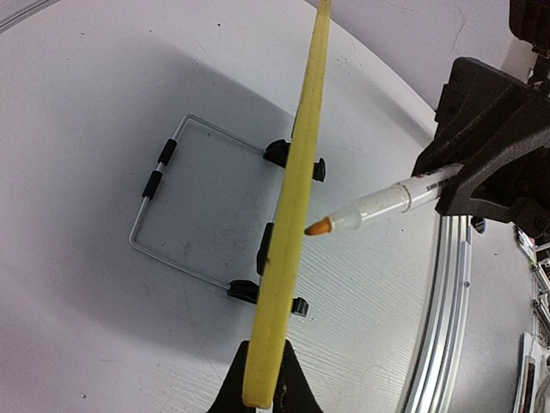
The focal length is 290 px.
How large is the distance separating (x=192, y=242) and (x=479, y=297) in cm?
50.8

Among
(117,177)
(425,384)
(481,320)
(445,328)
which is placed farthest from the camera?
(481,320)

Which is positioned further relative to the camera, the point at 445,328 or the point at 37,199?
the point at 445,328

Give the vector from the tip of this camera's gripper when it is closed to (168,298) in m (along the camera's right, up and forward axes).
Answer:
(-0.085, -0.031, 0.135)

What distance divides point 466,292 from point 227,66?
0.513m

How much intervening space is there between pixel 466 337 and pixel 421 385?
0.482 feet

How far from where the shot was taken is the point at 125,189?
0.811ft

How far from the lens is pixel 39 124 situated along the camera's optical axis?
0.227 meters

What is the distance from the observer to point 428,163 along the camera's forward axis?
0.102 metres

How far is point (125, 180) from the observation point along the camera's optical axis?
25.1 cm

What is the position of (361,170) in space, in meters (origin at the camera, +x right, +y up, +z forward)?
(0.133, 0.043, 0.401)

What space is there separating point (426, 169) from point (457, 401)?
17.79 inches

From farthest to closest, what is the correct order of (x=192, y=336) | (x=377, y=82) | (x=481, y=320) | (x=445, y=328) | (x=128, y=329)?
(x=377, y=82) > (x=481, y=320) > (x=445, y=328) > (x=192, y=336) > (x=128, y=329)

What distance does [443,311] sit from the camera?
14.14 inches

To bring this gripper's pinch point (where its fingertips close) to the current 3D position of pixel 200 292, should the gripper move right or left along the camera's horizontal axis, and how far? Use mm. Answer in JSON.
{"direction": "left", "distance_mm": 59}

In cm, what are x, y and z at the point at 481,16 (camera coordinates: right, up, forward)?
(47.4, 40.7, 43.6)

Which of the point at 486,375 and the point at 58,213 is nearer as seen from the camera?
the point at 58,213

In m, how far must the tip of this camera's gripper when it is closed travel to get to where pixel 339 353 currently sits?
0.226

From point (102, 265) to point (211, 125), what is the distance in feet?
0.615

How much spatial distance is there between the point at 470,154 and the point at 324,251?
0.229 metres

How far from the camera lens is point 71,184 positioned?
22.5 centimetres

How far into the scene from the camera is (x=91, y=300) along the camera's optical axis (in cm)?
19.9

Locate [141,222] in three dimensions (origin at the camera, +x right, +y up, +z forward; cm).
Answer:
(-11.2, -1.9, 24.3)

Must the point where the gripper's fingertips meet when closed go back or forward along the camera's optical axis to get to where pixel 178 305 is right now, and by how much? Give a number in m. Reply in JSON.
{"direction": "forward", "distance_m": 0.137}

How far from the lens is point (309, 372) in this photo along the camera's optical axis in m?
0.254

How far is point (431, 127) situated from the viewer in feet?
1.912
